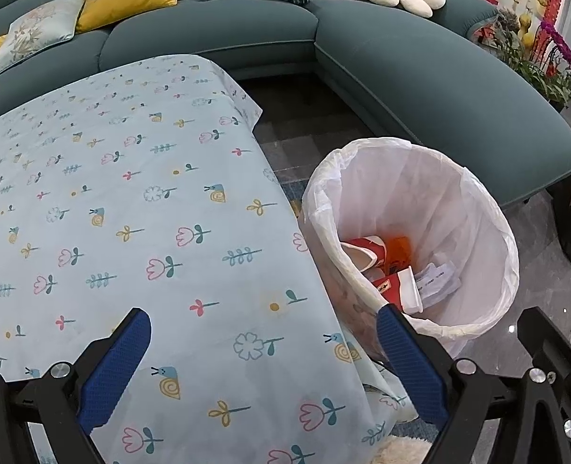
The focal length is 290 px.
[request] Which one's nearer, pixel x=225, y=367 or pixel x=263, y=56?
A) pixel x=225, y=367
B) pixel x=263, y=56
[reply] A) pixel x=225, y=367
[request] depth of pixel x=313, y=145
A) 95 cm
B) 136 cm
[reply] A) 95 cm
[request] Tell me the distance between pixel x=263, y=56 and pixel x=455, y=143.
A) 103 cm
B) 161 cm
C) 65 cm
D) 41 cm
[reply] C) 65 cm
